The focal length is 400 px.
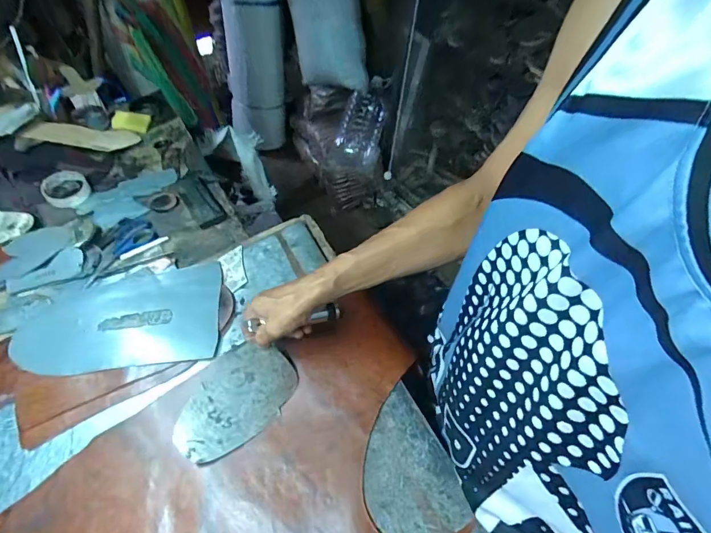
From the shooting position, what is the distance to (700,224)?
0.587 ft

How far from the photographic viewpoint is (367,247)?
47.7 centimetres

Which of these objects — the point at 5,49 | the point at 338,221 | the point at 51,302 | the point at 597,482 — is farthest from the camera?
the point at 338,221

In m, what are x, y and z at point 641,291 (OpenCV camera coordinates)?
(0.147, 0.013, 0.208)

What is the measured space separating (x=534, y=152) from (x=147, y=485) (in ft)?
1.789

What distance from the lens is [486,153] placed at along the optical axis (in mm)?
1780

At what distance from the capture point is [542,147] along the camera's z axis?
271mm

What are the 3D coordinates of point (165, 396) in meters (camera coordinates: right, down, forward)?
(-0.252, 0.172, 0.537)

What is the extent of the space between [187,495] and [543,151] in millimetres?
515

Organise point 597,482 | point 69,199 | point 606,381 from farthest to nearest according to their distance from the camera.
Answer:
1. point 69,199
2. point 597,482
3. point 606,381

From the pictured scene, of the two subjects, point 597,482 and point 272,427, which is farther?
point 272,427

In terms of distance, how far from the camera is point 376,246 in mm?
474

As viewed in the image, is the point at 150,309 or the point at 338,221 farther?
the point at 338,221

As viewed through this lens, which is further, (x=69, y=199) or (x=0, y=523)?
(x=69, y=199)

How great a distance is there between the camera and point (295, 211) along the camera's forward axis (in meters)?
1.781

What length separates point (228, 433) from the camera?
0.501 metres

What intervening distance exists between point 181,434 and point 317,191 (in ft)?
4.920

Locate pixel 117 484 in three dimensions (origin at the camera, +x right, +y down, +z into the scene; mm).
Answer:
(-288, 264, 489)

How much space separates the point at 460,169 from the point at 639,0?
181.5 centimetres

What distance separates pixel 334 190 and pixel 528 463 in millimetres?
1629

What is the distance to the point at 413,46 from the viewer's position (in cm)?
160.2

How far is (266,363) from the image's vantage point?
53.2cm

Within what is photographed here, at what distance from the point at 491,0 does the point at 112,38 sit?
3.889 feet
